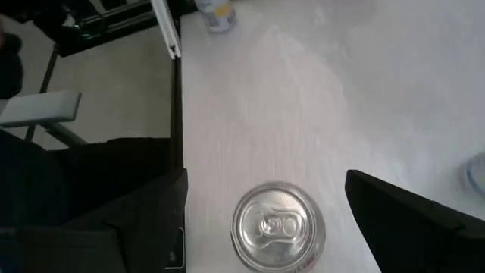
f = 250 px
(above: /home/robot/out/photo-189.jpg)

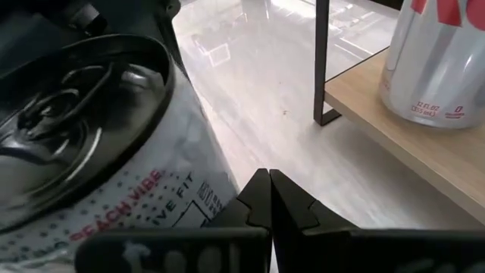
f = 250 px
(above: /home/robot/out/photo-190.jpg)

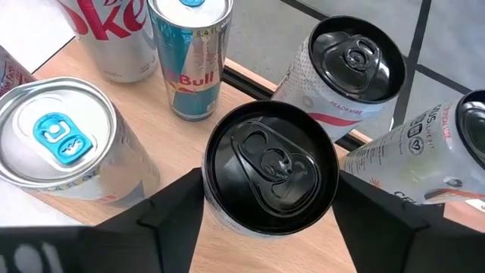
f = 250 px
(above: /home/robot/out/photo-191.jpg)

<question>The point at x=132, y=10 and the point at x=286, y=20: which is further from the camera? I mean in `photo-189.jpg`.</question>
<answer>Looks like the point at x=132, y=10.</answer>
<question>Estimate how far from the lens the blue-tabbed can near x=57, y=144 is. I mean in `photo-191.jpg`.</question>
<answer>Its depth is about 10.6 cm.</answer>
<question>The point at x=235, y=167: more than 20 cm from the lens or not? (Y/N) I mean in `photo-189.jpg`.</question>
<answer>Y</answer>
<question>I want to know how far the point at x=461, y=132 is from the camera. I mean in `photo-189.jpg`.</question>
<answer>About 26.8 cm.</answer>
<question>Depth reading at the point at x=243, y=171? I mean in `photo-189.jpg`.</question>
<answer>I'd estimate 31.5 cm.</answer>
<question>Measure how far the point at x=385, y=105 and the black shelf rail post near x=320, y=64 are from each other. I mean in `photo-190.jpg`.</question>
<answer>5.5 cm or so.</answer>
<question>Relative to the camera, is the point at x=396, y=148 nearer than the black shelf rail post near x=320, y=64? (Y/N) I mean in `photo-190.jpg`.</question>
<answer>Y</answer>
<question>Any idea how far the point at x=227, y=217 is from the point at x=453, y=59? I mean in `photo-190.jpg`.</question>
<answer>roughly 13.4 cm</answer>
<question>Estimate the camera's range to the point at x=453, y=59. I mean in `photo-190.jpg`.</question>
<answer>Roughly 11.9 cm from the viewpoint.</answer>
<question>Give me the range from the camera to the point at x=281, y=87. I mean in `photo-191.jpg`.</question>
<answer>That's 15.4 cm.</answer>
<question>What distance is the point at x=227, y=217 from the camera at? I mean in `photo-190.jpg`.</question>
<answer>Depth: 6.4 cm.</answer>
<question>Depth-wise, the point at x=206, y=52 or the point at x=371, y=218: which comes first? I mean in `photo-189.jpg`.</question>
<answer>Pretty sure it's the point at x=371, y=218.</answer>
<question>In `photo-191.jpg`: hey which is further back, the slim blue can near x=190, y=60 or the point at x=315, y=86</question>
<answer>I think the slim blue can near x=190, y=60.</answer>
